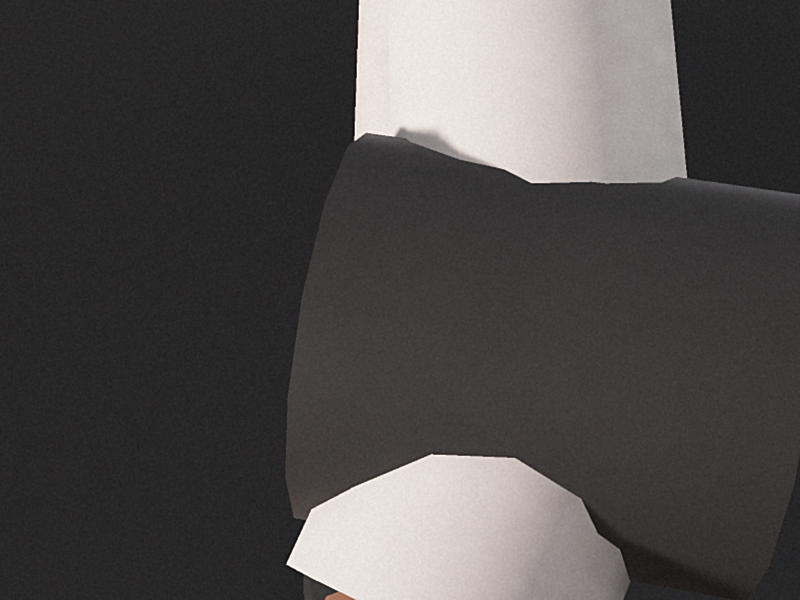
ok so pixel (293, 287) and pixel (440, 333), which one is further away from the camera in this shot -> pixel (293, 287)
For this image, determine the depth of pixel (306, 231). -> about 104.4 cm
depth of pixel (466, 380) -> about 25.0 cm
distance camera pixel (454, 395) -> about 25.1 cm
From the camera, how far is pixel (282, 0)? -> about 132.8 cm
